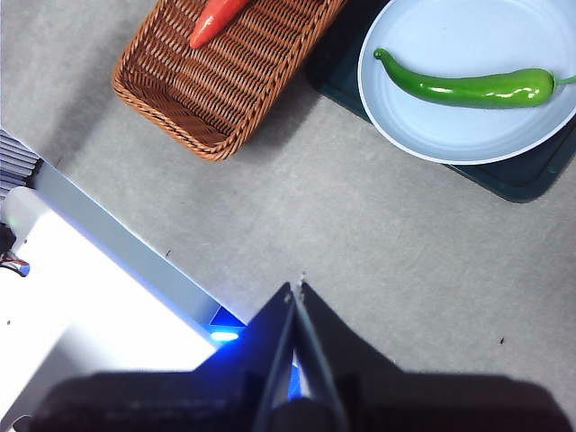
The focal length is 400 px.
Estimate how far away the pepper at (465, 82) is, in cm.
33.9
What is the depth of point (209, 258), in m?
0.445
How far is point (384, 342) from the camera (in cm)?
37.1
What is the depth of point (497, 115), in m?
0.368
